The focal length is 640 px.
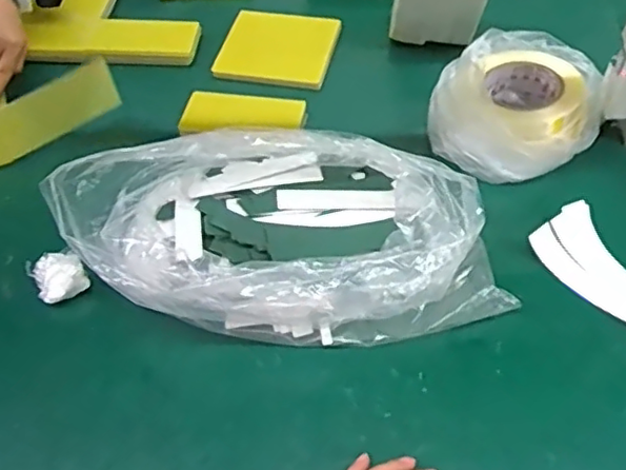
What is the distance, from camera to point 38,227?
2.170 ft

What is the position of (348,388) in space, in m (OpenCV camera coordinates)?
(0.031, 0.133, 0.558)

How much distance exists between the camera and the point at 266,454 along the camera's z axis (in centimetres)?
52.4

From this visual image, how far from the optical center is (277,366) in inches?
22.74

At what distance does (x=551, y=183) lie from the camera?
0.684 m

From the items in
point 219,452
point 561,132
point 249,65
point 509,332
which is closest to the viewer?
point 219,452

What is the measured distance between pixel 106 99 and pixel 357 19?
1.207 ft

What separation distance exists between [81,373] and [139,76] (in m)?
0.403

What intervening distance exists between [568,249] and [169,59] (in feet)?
1.757

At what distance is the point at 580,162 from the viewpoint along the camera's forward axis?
69.9cm

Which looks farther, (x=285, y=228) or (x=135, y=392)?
(x=285, y=228)

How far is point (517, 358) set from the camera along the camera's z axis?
1.874 feet

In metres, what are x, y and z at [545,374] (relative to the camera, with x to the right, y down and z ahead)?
(0.200, 0.120, 0.561)

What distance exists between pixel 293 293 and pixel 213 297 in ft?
0.220

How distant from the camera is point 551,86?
28.71 inches

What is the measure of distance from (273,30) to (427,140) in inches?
11.12

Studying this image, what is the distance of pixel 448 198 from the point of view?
59.6cm

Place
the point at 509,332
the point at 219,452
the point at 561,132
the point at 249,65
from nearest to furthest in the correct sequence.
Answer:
1. the point at 219,452
2. the point at 509,332
3. the point at 561,132
4. the point at 249,65

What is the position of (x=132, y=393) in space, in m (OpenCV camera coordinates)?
(-0.158, 0.138, 0.554)

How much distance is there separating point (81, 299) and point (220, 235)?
0.152 metres

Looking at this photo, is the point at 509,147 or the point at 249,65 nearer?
the point at 509,147

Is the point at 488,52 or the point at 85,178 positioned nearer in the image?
the point at 85,178

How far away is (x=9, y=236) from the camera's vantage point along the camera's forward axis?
2.172 ft
